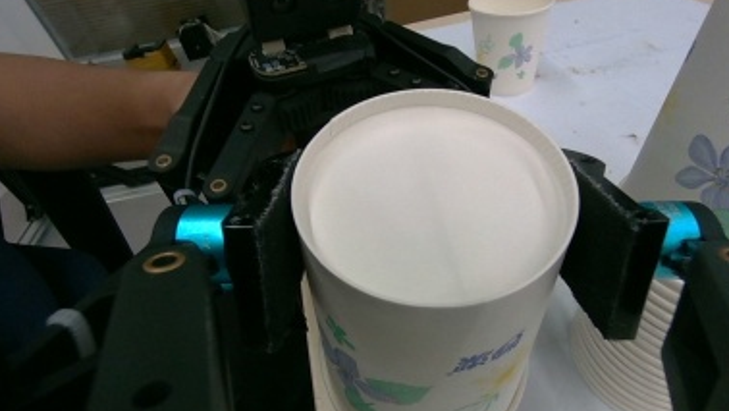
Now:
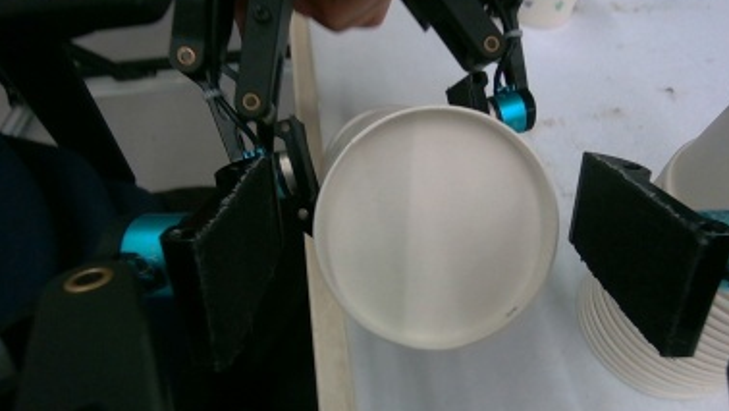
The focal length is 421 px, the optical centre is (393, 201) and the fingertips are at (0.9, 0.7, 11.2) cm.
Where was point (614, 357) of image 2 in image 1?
[608, 390]
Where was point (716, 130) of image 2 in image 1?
[643, 156]
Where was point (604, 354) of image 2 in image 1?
[601, 389]
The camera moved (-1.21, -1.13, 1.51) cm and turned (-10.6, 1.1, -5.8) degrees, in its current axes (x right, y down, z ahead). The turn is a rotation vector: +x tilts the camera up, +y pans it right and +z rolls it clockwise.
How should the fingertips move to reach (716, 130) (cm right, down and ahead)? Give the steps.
Same point in image 1: (643, 156)
Lens distortion: small
With the camera's turn undone = (643, 156) rotated by (10.6, -1.1, 5.8) degrees = (647, 102)
Shift in x = 647 - 716 = -69 px
Pixels from centre = 647 - 393 = 254 px
Depth = (focal length * move right - pixels from centre * move ahead) / shift = (421 * (-1.21) - 254 * 1.51) / (-69) = (-509.41 - 383.54) / (-69) = -892.95 / (-69) = 12.9 cm
Right of the camera = (x - centre x) * depth / focal length = (716 - 393) * 12.9 / 421 = 9.9 cm
Down from the camera = (y - centre y) * depth / focal length = (130 - 201) * 12.9 / 421 = -2.2 cm
From the fingertips = (right, down, depth) - fingertips = (9.9, -2.2, 12.9) - (0.9, 0.7, 11.2) = (9.0, -2.9, 1.7) cm
Between the fingers? no
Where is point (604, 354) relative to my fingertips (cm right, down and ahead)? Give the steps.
Same point in image 1: (601, 389)
Lens distortion: small
With the camera's turn undone = (601, 389) rotated by (10.6, -1.1, 5.8) degrees = (563, 318)
Shift in x = 563 - 604 = -41 px
Pixels from centre = 563 - 393 = 170 px
Depth = (focal length * move right - pixels from centre * move ahead) / shift = (421 * (-1.21) - 170 * 1.51) / (-41) = (-509.41 - 256.7) / (-41) = -766.11 / (-41) = 18.7 cm
Right of the camera = (x - centre x) * depth / focal length = (604 - 393) * 18.7 / 421 = 9.4 cm
Down from the camera = (y - centre y) * depth / focal length = (354 - 201) * 18.7 / 421 = 6.8 cm
From the fingertips = (right, down, depth) - fingertips = (9.4, 6.8, 18.7) - (0.9, 0.7, 11.2) = (8.5, 6.1, 7.5) cm
Between the fingers? no
